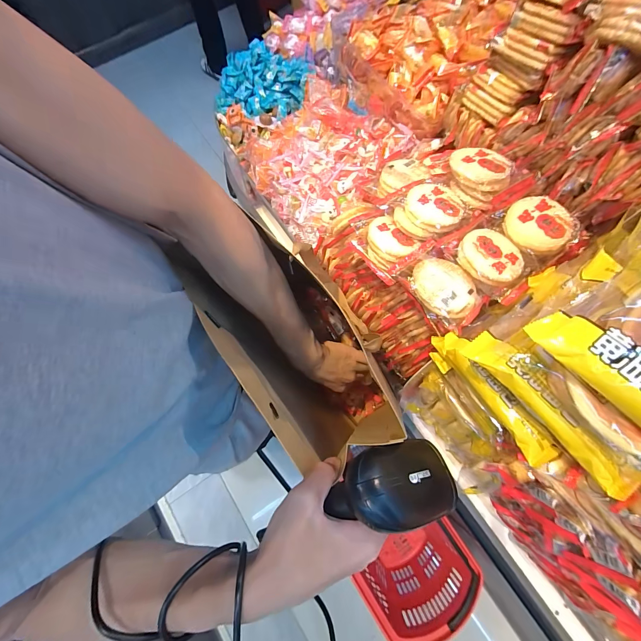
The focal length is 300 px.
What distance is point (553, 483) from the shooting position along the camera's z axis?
282 mm

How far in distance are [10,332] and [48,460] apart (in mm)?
91

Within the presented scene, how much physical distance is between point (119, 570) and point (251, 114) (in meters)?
0.815

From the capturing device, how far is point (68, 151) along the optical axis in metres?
0.166

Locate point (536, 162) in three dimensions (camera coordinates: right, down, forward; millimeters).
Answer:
(276, -202, 382)

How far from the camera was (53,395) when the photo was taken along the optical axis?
18.9cm

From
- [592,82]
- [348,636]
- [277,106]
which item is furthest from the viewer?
[348,636]

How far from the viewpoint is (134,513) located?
28.0cm

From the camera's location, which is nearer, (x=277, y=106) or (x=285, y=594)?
(x=285, y=594)

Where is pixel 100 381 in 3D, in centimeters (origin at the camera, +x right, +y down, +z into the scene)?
(-16.1, 4.4, 21.8)

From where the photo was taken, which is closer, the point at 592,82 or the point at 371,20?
the point at 592,82

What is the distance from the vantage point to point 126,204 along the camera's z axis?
0.216m

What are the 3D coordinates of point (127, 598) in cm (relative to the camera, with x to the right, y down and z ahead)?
(-16.0, 23.0, 24.6)

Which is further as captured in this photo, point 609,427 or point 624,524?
point 624,524

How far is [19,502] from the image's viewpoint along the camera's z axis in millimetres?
187

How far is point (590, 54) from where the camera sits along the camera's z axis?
28.8cm

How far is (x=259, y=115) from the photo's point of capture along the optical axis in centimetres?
67.4

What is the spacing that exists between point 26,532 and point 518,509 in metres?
0.524

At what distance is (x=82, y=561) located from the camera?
0.921ft

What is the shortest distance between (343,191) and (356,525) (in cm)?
50.2

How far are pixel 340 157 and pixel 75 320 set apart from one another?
509mm

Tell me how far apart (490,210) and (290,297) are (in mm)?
278

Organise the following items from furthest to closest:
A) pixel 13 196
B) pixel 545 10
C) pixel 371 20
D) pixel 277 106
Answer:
pixel 277 106
pixel 371 20
pixel 545 10
pixel 13 196
